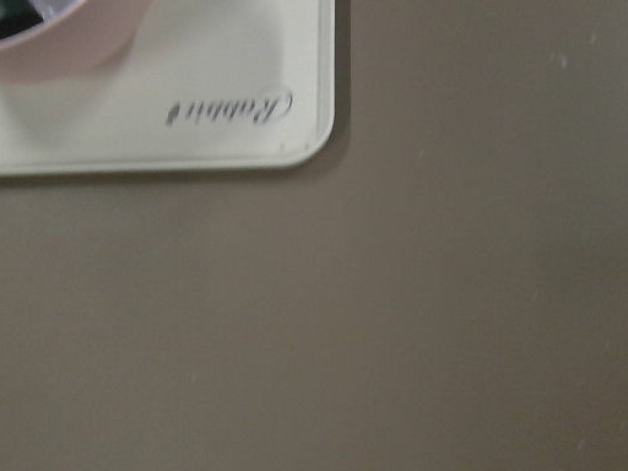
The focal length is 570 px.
Prompt: I want to know how far the spot at (502, 34) is from the camera. A rough figure will do.
Response: 377 millimetres.

Prompt: What distance is the spot at (104, 21) from the camera at? A rough figure will do.
Response: 333 millimetres.

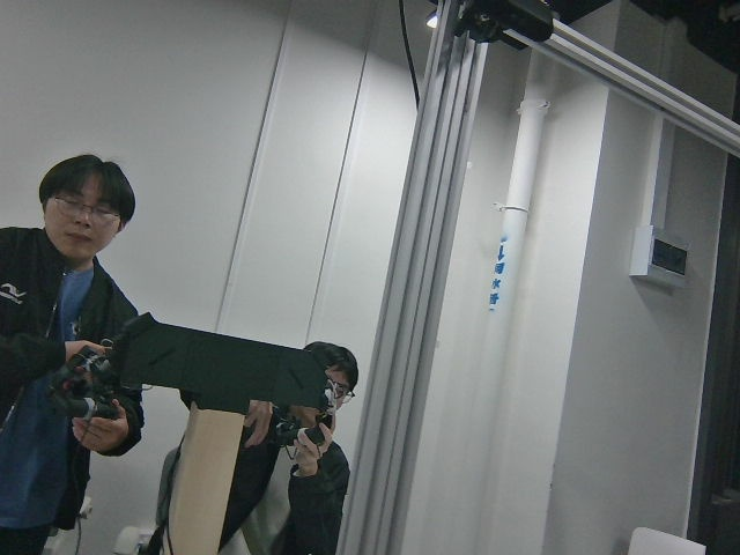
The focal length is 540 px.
Prompt: I want to know how far the spot at (215, 199) is from the camera. A rough figure will do.
Response: 2408 millimetres.

Prompt: What distance is the spot at (485, 524) from the camera at? A rough figure will do.
Response: 2531 millimetres.

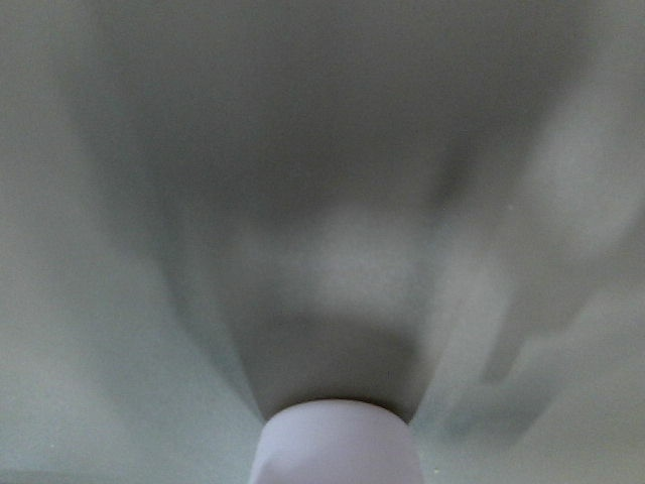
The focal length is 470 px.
Prompt: I want to know how far the spot at (300, 462) is from the camera. A rough figure will do.
Response: 146 millimetres.

Prompt: What distance is the spot at (165, 167) from the camera at? A rough figure will do.
Response: 94 millimetres.

